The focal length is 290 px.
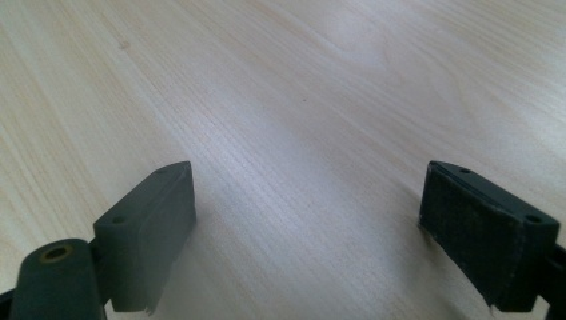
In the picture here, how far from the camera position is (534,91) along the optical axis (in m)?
0.131

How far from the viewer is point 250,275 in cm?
9.4

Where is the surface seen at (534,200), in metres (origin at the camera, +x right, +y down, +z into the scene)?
(0.092, 0.015, 0.106)

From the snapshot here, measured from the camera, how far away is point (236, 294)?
3.60 inches

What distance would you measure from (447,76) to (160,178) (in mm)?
132

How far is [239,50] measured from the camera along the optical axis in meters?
0.145

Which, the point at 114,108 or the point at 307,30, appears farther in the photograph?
the point at 307,30

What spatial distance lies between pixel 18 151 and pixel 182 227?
0.089 metres

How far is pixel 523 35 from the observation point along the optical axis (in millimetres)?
149

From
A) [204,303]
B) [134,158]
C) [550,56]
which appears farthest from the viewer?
[550,56]

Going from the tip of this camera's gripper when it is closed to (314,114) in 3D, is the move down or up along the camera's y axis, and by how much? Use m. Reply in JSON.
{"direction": "up", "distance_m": 0.026}

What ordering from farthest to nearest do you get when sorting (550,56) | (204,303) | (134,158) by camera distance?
(550,56), (134,158), (204,303)

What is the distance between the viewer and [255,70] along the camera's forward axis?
0.455ft

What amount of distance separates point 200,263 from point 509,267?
8.3 centimetres

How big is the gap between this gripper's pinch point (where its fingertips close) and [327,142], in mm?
18

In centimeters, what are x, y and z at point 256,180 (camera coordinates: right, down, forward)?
(-1.0, 0.8, 11.1)

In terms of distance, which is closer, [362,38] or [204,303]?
[204,303]

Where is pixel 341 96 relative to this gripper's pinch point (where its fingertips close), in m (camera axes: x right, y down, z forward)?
(0.017, -0.035, 0.018)

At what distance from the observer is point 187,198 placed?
0.086 m

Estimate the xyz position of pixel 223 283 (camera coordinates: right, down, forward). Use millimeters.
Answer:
(-19, 40, 93)

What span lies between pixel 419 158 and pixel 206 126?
0.289ft

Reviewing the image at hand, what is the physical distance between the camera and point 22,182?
111 millimetres

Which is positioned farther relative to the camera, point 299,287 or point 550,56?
point 550,56

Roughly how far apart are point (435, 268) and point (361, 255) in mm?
24

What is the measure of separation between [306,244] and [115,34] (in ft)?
0.478

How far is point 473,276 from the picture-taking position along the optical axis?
68 millimetres

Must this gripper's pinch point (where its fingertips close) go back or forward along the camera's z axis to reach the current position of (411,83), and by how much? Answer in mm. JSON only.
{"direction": "forward", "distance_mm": 21}
